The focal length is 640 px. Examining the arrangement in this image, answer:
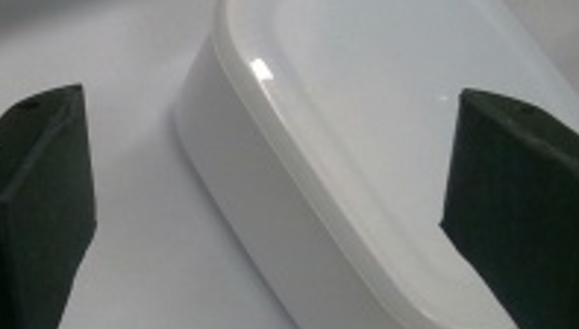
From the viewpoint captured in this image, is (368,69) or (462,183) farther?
(368,69)

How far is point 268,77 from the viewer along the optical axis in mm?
165

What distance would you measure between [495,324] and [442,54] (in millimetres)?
84

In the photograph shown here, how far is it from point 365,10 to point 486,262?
0.111 meters

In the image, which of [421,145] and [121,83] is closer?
[421,145]

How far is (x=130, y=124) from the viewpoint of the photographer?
8.45 inches

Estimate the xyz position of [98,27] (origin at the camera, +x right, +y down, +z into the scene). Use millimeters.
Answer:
(-70, -50, 225)

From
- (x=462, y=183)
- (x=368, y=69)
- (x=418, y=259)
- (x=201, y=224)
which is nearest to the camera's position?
(x=462, y=183)

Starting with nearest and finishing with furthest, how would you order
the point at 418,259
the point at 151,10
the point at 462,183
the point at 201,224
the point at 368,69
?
the point at 462,183
the point at 418,259
the point at 368,69
the point at 201,224
the point at 151,10

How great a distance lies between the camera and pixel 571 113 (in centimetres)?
22.0

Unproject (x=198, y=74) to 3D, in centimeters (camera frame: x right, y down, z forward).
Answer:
(-2.8, -2.7, 19.3)

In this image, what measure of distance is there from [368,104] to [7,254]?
0.406ft

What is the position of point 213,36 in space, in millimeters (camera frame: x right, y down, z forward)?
(-21, -35, 171)

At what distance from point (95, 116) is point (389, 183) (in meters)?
0.102

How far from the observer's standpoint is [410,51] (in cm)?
19.7

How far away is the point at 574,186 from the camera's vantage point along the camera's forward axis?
0.084 meters

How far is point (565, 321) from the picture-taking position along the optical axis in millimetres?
86

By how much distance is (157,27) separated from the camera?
23.7cm

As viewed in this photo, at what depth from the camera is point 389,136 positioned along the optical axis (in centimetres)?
17.7

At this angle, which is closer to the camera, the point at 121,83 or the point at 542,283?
the point at 542,283

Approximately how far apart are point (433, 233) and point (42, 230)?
0.370ft

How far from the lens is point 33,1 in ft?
0.714
